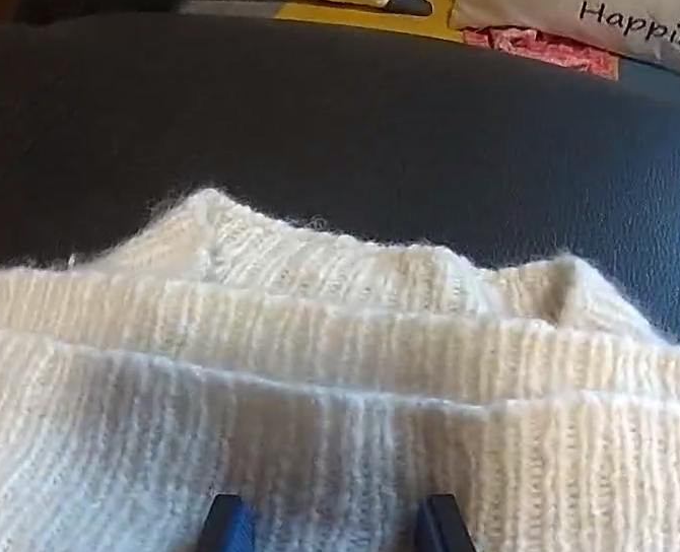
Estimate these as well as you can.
the cream knit sweater located at x=550, y=500 z-depth: 10.6 cm
point x=84, y=70 ↔ the cream knit sweater located at x=550, y=500 distance: 27.7 cm
closest between point x=84, y=70 and point x=45, y=174: point x=45, y=174
